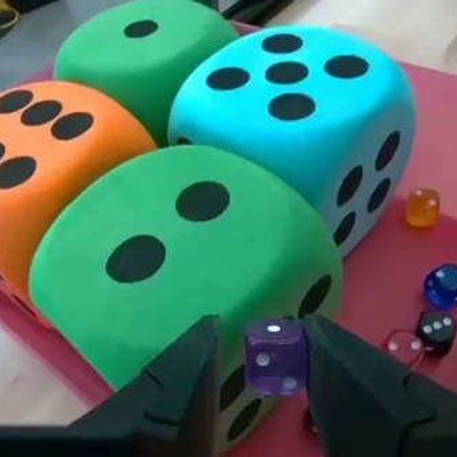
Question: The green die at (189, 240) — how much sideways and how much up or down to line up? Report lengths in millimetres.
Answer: left 20 mm; up 15 mm

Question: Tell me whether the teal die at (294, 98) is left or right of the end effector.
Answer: right

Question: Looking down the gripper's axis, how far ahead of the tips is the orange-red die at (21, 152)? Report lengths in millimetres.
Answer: about 70 mm

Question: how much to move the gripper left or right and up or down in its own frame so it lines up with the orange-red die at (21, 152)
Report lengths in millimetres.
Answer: left 85 mm; up 34 mm

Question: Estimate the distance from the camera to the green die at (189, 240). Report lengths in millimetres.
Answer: about 129 mm

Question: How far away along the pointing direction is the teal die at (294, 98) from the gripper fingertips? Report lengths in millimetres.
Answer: about 77 mm

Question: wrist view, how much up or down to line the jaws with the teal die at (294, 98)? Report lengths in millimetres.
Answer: up 53 mm

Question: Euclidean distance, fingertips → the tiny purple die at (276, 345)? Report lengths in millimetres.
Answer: about 11 mm

